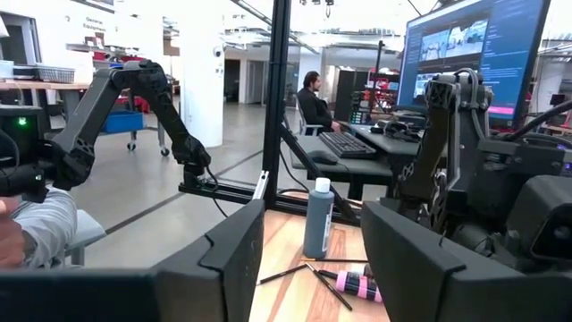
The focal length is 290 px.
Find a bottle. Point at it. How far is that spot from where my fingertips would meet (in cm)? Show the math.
Where the fingertips would meet: at (314, 211), depth ≈ 10.9 cm
Bottle: at (320, 196), depth ≈ 55.0 cm
Ahead = object depth − fingertip depth = 55.0 − 10.9 = 44.1 cm
Right of the fingertips ≈ 5.5 cm
Down from the fingertips ≈ 4.6 cm
Distance = √(ahead² + right² + down²) = √(44.1² + 5.5² + 4.6²) = 44.7 cm
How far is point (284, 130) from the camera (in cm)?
73.0
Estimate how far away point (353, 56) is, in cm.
502.1
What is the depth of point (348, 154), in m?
1.120
